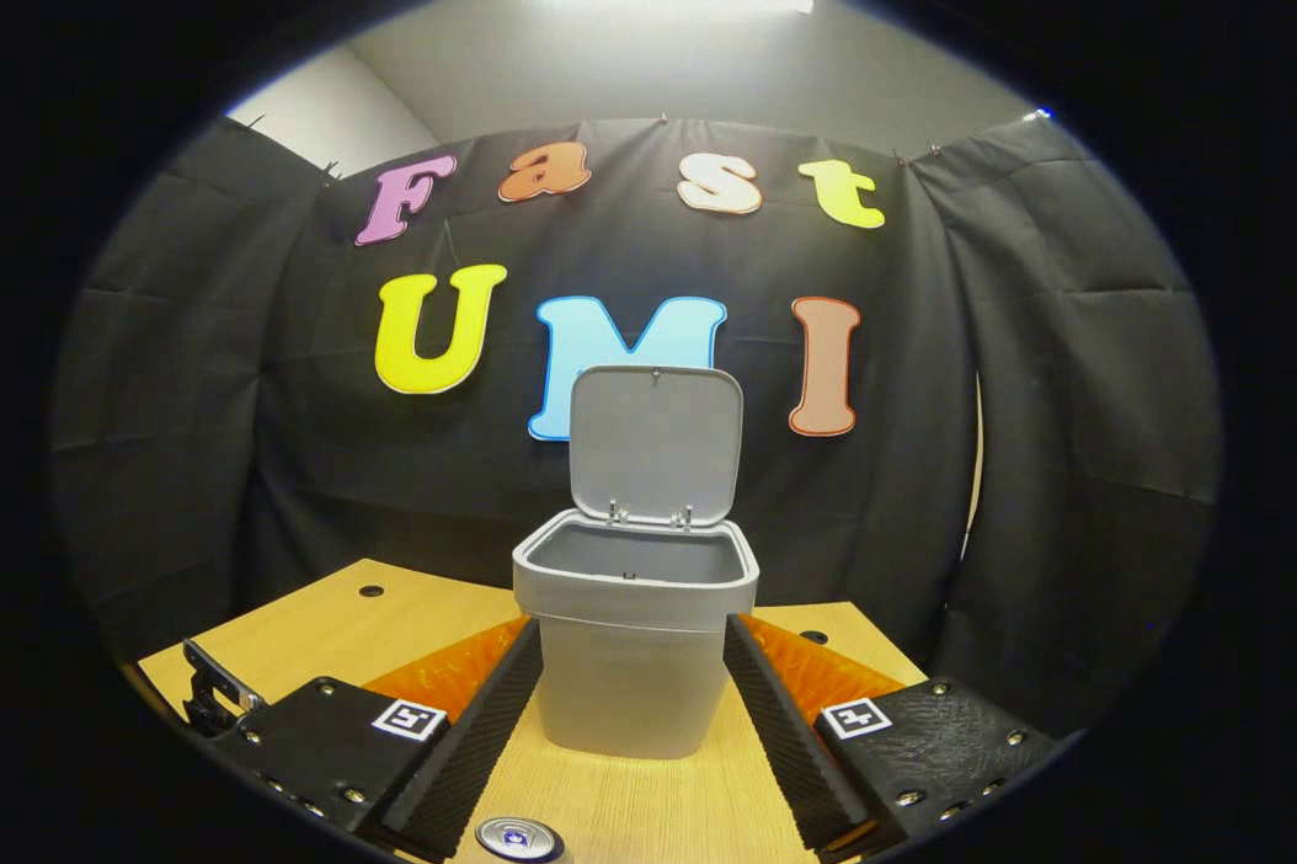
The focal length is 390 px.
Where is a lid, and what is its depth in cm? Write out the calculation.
Position in the image: (655, 414)
Edge pixels: (570, 442), (740, 447)
Size in the image = √((740 − 570)² + (447 − 442)²) = 170 px
Physical size ≈ 19.4 cm
Depth = focal length × physical size / size in the image = 390 × 19.4 / 170 = 44.5 cm
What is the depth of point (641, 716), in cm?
27.9
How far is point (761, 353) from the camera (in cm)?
66.1
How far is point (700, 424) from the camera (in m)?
0.43
